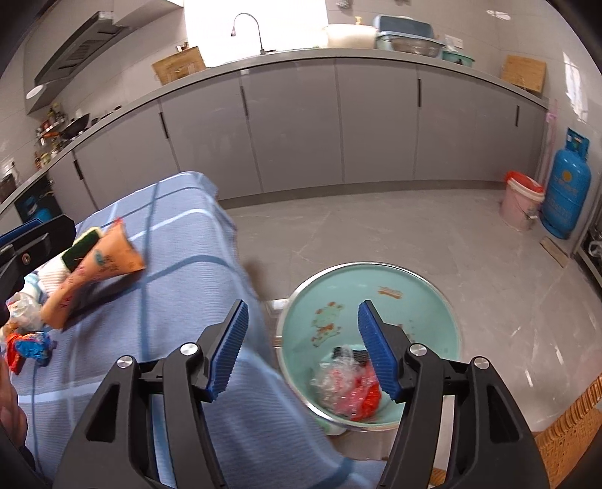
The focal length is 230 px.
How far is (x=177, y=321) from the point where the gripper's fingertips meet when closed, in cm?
9.9

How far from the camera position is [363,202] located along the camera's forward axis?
3.797 ft

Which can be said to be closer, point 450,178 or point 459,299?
point 459,299

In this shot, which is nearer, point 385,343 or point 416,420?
point 416,420

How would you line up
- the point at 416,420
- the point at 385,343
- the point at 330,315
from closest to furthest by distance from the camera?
the point at 416,420 → the point at 385,343 → the point at 330,315

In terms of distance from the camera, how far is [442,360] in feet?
0.210

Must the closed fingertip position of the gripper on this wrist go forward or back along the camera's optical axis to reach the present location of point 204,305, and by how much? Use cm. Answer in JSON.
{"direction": "forward", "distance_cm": 3.2}

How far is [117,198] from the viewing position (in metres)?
1.123

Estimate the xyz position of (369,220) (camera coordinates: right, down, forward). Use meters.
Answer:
(0.315, -0.123, 1.043)

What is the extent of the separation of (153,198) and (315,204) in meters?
0.918

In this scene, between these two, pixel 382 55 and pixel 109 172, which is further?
pixel 109 172

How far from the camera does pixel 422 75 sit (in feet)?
2.507

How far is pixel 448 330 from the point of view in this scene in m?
0.232

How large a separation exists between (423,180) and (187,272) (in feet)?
4.281

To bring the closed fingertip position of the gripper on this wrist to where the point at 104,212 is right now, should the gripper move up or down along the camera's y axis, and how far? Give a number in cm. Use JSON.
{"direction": "up", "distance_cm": 11.1}

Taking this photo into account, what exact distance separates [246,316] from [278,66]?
1049mm

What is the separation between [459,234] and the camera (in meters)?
0.898

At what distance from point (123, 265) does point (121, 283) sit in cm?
3.6

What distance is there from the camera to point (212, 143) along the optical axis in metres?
0.994

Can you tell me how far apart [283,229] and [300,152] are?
14.98 inches

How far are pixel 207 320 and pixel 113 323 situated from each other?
0.108m

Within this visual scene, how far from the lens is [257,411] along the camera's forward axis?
0.106 m

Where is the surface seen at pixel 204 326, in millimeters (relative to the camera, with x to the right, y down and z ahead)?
(-68, 55, 145)

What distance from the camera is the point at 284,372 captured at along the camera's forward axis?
0.212m

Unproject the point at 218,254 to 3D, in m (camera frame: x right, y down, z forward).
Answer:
(-0.084, 0.007, 0.227)

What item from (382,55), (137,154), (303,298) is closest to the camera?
(303,298)

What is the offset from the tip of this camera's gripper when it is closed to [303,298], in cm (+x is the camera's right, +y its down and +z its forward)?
(0.1, 3.0, 16.9)
